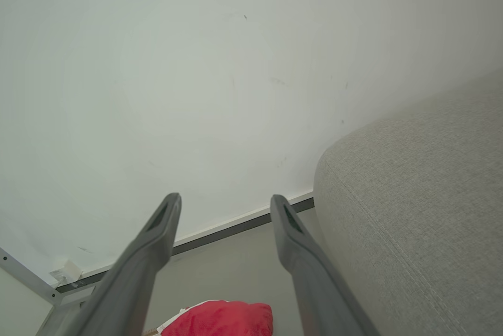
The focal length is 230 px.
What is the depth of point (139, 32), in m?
0.53
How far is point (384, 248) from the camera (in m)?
0.25
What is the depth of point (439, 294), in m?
0.18
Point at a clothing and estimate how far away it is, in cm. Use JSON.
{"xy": [219, 319], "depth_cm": 43.2}
